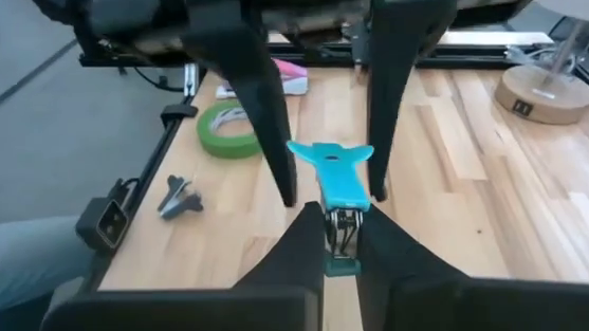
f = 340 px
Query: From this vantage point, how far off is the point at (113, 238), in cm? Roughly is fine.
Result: Somewhere near 40 cm.
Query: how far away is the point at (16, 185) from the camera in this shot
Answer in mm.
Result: I'd say 1750 mm.
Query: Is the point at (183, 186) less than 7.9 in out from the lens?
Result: No
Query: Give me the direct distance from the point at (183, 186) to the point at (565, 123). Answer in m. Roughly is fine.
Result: Straight line: 0.60 m.
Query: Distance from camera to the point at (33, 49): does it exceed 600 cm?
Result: No
